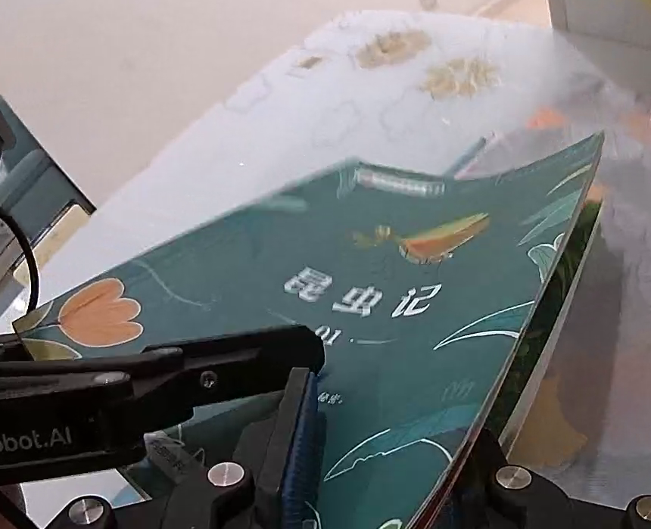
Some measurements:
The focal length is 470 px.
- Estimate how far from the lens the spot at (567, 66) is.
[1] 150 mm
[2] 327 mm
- [2]
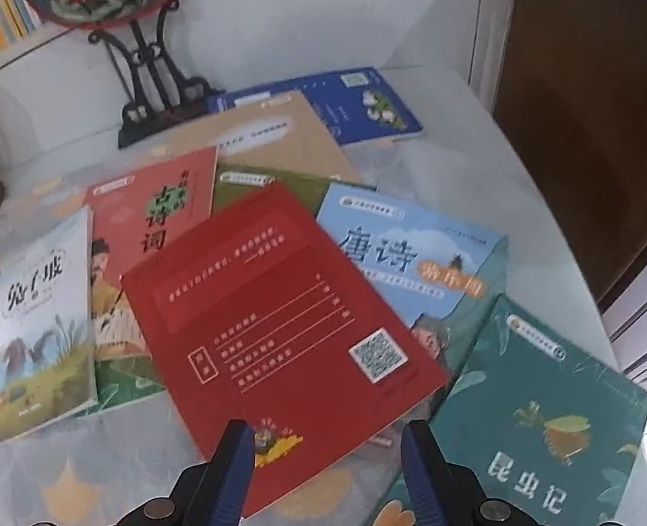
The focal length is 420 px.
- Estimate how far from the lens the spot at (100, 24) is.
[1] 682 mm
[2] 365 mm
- [2]
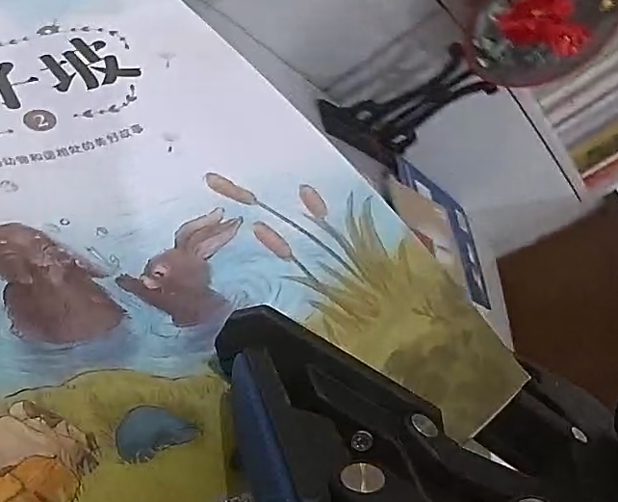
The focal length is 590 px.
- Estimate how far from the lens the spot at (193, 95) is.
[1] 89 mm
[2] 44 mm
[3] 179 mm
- [3]
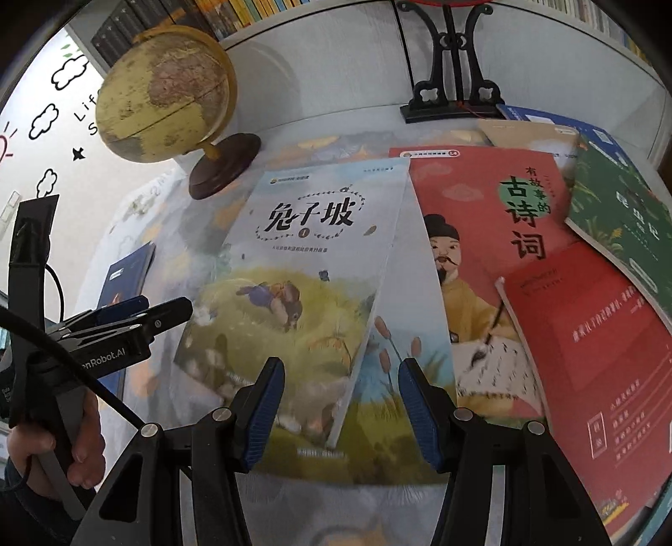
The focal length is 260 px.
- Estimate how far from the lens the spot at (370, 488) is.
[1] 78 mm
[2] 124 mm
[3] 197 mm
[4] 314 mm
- [2]
